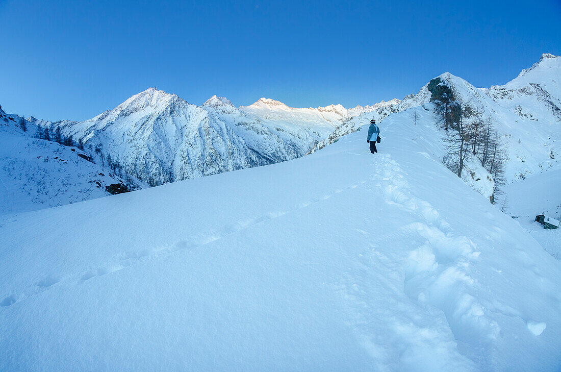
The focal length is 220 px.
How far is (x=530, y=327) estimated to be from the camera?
2.40 m

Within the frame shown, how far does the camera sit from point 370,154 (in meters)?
11.8

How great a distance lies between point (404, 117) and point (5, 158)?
51.3 metres

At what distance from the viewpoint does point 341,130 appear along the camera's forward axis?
63.5 meters

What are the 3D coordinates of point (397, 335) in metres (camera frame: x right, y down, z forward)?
(1.12, 1.44, 2.10)

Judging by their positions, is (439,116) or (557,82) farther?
(557,82)

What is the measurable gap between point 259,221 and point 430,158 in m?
12.6

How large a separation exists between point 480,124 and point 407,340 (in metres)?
38.6

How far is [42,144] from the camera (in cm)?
3538

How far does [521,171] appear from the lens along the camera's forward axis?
123 ft

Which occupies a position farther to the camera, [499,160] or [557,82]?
[557,82]

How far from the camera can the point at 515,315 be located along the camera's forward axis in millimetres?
2531

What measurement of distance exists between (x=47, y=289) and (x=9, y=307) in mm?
308

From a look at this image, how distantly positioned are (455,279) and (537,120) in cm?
9166

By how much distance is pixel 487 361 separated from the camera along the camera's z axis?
1966 millimetres

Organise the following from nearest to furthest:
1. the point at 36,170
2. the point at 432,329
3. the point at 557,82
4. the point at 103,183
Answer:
the point at 432,329 < the point at 36,170 < the point at 103,183 < the point at 557,82

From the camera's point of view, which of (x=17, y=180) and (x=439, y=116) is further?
(x=439, y=116)

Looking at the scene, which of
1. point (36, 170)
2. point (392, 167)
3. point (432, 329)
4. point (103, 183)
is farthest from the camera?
point (103, 183)

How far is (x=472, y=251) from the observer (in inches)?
141

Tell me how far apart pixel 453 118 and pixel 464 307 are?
3370 centimetres

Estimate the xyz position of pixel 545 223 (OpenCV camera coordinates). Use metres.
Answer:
(19.42, 2.73, 15.99)

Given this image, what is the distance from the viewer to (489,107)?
52.5 metres

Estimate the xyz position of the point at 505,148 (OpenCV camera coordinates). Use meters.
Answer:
(42.39, -7.02, 41.16)
